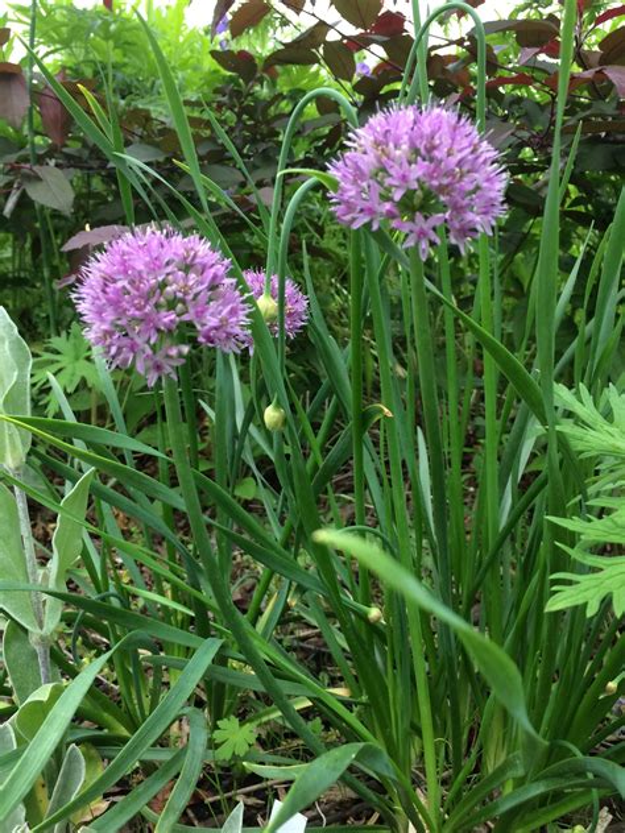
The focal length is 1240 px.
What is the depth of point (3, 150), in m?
0.896
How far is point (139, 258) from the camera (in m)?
0.452
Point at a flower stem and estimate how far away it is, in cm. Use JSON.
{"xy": [216, 575], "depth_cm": 48.0}
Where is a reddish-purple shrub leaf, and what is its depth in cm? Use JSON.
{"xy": [525, 30], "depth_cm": 75.8}
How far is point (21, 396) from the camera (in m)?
0.554
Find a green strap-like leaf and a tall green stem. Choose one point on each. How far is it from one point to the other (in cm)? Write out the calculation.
Green strap-like leaf: pixel (431, 604), depth ≈ 34.3 cm
Tall green stem: pixel (406, 554), depth ≈ 52.3 cm
Offset in the image plane ≈ 0.9 cm
Depth offset = 52.3 - 34.3 = 18.0 cm
Straight-line distance = sqrt(offset in the image plane^2 + depth offset^2) = sqrt(0.9^2 + 18.0^2) = 18.0 cm
